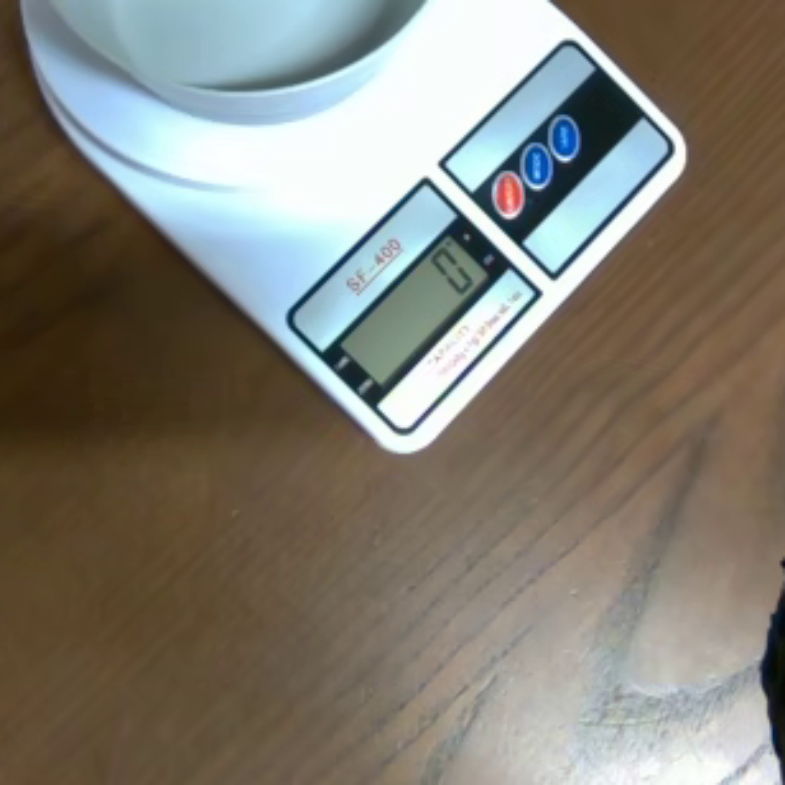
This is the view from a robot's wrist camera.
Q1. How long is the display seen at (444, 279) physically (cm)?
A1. 5.2

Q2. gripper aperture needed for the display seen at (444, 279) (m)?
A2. 0.020

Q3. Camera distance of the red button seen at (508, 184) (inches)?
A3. 11.0

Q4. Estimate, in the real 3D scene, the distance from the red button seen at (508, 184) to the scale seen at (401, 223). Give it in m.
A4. 0.039

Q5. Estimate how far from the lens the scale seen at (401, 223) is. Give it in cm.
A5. 27.3

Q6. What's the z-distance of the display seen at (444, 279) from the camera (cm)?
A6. 27.3

